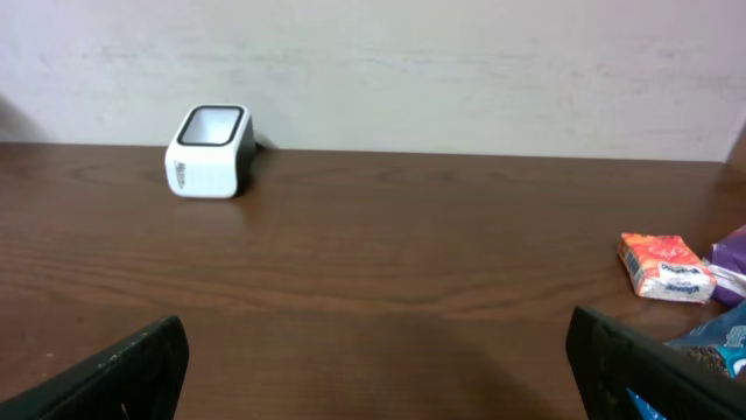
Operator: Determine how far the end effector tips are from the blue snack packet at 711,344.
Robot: Around 0.292 meters to the blue snack packet at 711,344.
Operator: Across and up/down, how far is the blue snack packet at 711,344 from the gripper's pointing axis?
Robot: To center the blue snack packet at 711,344 on the tool axis, the gripper moves 0.234 meters right and 0.121 meters down.
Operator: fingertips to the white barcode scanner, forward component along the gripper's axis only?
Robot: Around 0.370 meters to go.
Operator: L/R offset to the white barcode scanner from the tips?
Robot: Just about 0.193 meters left.
